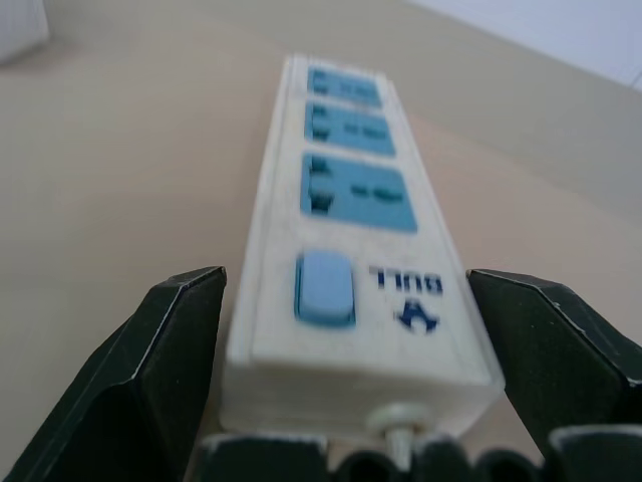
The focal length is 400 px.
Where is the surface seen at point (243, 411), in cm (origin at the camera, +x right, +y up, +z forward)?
(-1.5, -3.5, 8.0)

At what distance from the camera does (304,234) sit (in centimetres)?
9.8

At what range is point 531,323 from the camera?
76 mm

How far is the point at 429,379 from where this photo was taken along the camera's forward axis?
0.08 m

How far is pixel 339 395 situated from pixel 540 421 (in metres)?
0.04

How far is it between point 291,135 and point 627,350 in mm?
108

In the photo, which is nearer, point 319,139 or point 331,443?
point 331,443

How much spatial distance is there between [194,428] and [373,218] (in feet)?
0.22

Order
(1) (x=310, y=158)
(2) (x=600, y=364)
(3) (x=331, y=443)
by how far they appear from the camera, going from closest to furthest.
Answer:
(2) (x=600, y=364), (3) (x=331, y=443), (1) (x=310, y=158)

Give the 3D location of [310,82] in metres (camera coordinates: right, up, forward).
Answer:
(-0.002, 0.069, 0.172)

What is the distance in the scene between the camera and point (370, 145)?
0.470 ft

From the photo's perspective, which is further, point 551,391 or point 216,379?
point 216,379

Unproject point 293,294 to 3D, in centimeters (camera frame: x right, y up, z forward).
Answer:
(-0.5, -1.1, 8.3)

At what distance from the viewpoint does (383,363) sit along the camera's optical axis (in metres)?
0.08

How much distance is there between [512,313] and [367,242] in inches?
1.45

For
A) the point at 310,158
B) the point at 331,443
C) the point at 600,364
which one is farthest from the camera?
the point at 310,158

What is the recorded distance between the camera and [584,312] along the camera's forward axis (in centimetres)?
7.1

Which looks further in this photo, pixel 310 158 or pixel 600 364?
pixel 310 158

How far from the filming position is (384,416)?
79 mm

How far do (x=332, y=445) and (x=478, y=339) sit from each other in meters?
0.04

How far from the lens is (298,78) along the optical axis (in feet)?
0.57

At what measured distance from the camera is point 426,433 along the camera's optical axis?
0.260ft
